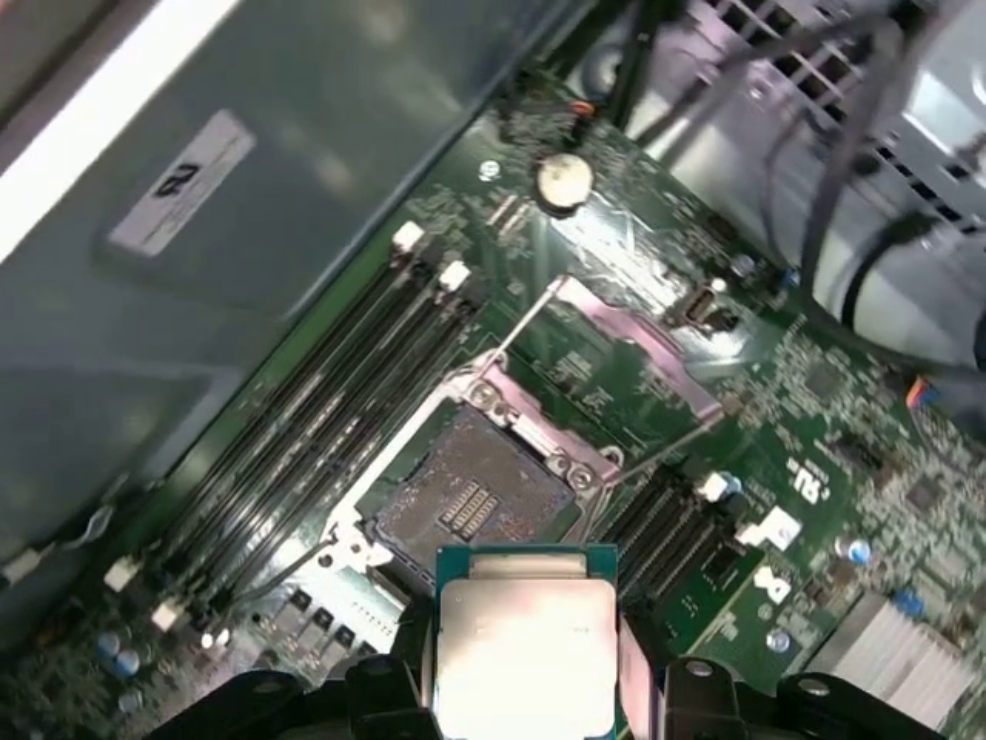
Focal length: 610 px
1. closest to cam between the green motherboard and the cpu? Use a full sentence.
Of the green motherboard and the cpu, the lower depth value goes to the cpu.
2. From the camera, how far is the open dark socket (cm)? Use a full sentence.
From the lens, the open dark socket is about 22.1 cm away.
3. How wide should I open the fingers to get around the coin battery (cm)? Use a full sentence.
The true width of the coin battery is 2.1 cm.
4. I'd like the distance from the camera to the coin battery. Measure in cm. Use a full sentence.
The coin battery lies at roughly 22.0 cm from the camera.
